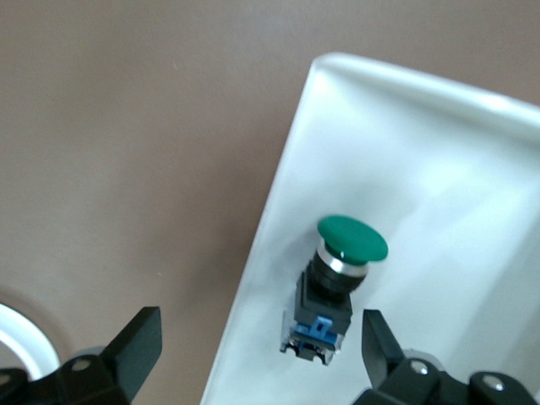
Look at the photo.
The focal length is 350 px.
Operator: Range to the button at <342, 276>?
A) 99 millimetres
B) 28 millimetres
C) 53 millimetres
D) 185 millimetres
Robot: D)
Operator: From the jaws, how far left or right is the drawer at <462, 174>?
A) left 115 millimetres
B) right 115 millimetres
Robot: B)
Operator: Should the TCP slide left or right to align with the button at <342, 276>?
A) left
B) right
Robot: B)
Operator: Find the depth of the drawer at <462, 174>.
A) 296 millimetres
B) 140 millimetres
C) 204 millimetres
Robot: C)
